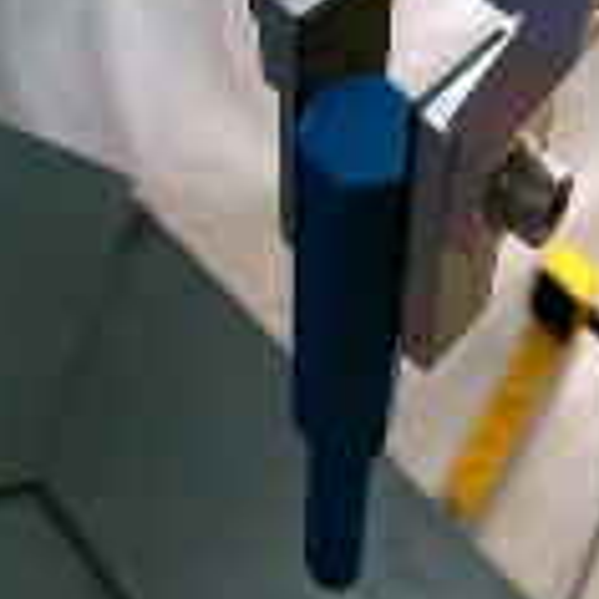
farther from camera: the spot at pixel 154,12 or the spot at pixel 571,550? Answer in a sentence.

Comparing the spot at pixel 571,550 and the spot at pixel 154,12, the more distant object is the spot at pixel 154,12.

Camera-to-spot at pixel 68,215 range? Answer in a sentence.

The camera is separated from the spot at pixel 68,215 by 0.657 m.

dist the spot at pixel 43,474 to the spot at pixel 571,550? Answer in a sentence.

A straight line from the spot at pixel 43,474 to the spot at pixel 571,550 would be 0.412 m long.

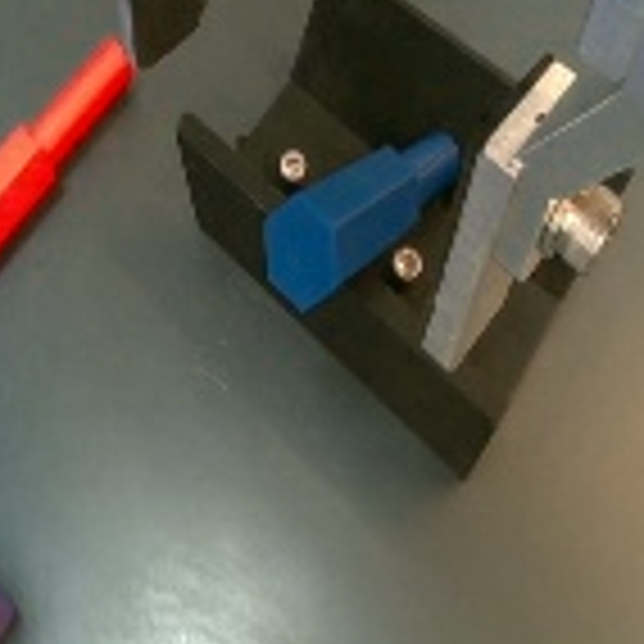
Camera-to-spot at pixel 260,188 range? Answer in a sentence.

The camera is separated from the spot at pixel 260,188 by 0.219 m.

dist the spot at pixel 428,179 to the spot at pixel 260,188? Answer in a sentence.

A straight line from the spot at pixel 428,179 to the spot at pixel 260,188 would be 0.057 m long.

